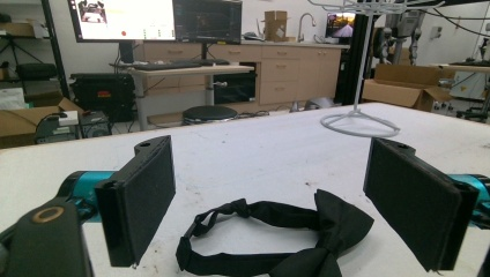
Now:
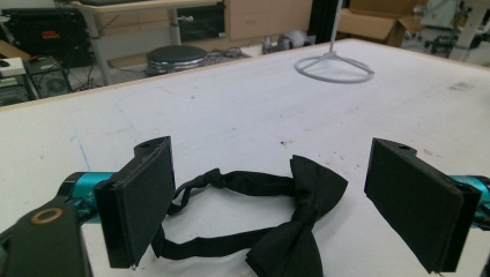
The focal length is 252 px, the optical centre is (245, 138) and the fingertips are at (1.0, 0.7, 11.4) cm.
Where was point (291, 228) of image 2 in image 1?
[315, 254]
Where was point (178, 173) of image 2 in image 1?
[207, 202]
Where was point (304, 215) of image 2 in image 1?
[328, 243]
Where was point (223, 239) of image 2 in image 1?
[247, 257]
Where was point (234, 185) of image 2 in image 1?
[259, 214]
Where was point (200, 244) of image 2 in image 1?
[224, 259]
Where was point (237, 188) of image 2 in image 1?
[262, 217]
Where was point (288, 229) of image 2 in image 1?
[312, 254]
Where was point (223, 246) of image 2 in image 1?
[246, 267]
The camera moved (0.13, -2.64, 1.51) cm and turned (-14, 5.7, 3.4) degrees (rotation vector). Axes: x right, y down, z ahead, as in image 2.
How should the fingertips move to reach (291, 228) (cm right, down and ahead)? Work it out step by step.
Same point in image 1: (315, 254)
Lens distortion: small
Corrected for the turn = (315, 254) rotated by (14, -5.7, -3.4) degrees = (289, 181)
Disparity in y = 181 - 228 = -47 px
Pixels from centre = 181 - 138 = 43 px
Depth = (focal length * move down - pixels from centre * move ahead) / disparity = (252 * (-2.64) - 43 * 1.51) / (-47) = (-665.28 - 64.93) / (-47) = -730.21 / (-47) = 15.5 cm
Right of the camera = (x - centre x) * depth / focal length = (291 - 245) * 15.5 / 252 = 2.8 cm
Down from the camera = (y - centre y) * depth / focal length = (228 - 138) * 15.5 / 252 = 5.5 cm
From the fingertips = (right, down, depth) - fingertips = (2.8, 5.5, 15.5) - (1.0, 0.7, 11.4) = (1.8, 4.8, 4.1) cm
If I closed now, would that point be between the fingertips? no
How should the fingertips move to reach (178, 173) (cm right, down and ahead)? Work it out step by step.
Same point in image 1: (207, 202)
Lens distortion: small
Corrected for the turn = (207, 202) rotated by (14, -5.7, -3.4) degrees = (184, 143)
Disparity in y = 143 - 173 = -30 px
Pixels from centre = 143 - 138 = 5 px
Depth = (focal length * move down - pixels from centre * move ahead) / disparity = (252 * (-2.64) - 5 * 1.51) / (-30) = (-665.28 - 7.55) / (-30) = -672.83 / (-30) = 22.4 cm
Right of the camera = (x - centre x) * depth / focal length = (178 - 245) * 22.4 / 252 = -6.0 cm
Down from the camera = (y - centre y) * depth / focal length = (173 - 138) * 22.4 / 252 = 3.1 cm
From the fingertips = (right, down, depth) - fingertips = (-6.0, 3.1, 22.4) - (1.0, 0.7, 11.4) = (-7.0, 2.4, 11.0) cm
If I closed now, would that point be between the fingertips? no
